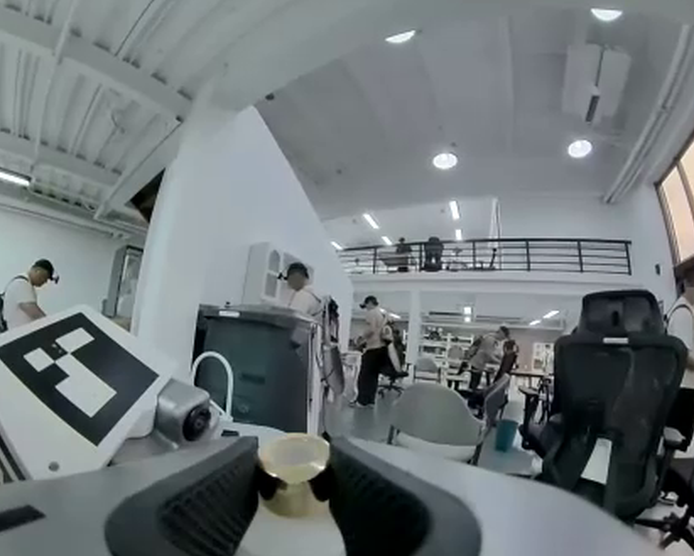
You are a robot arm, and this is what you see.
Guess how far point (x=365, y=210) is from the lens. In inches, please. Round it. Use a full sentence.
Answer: The camera sees point (x=365, y=210) at a depth of 271 in.
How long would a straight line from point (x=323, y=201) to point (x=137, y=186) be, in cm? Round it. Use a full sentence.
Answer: Measured point to point, point (x=323, y=201) and point (x=137, y=186) are 541 cm apart.
